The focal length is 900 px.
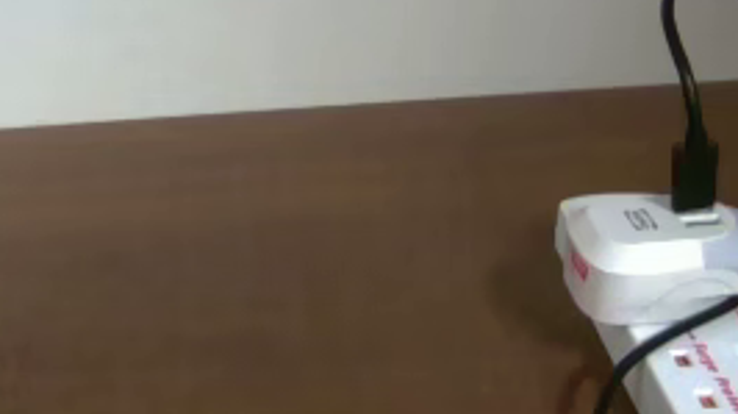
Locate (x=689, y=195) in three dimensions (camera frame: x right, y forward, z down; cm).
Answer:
(12.1, 37.6, -0.4)

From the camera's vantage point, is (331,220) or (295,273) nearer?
(295,273)

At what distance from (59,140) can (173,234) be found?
163mm

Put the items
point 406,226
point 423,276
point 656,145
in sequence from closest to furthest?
point 423,276, point 406,226, point 656,145

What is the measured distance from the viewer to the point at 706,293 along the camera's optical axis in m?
0.36

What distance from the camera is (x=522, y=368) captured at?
0.39 m

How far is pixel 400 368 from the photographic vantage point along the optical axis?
1.262ft

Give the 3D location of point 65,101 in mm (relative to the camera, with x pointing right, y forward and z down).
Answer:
(-211, 603, -74)

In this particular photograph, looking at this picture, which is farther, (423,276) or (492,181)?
(492,181)

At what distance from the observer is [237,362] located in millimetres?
384

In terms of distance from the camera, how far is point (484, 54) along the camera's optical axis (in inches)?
24.65

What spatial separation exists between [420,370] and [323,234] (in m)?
0.12

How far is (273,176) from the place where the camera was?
539 millimetres

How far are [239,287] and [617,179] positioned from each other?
0.742 feet

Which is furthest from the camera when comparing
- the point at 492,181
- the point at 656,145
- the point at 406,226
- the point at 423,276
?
the point at 656,145

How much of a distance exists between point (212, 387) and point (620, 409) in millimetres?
159

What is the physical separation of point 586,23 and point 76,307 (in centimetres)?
38.6

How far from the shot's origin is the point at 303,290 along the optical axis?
43.4cm

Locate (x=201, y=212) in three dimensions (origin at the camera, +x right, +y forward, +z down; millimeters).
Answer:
(-95, 502, 3)

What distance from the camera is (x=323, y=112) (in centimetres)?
62.3

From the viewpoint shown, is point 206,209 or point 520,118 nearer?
point 206,209

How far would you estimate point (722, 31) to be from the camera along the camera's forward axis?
646 millimetres

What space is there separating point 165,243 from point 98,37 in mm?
189
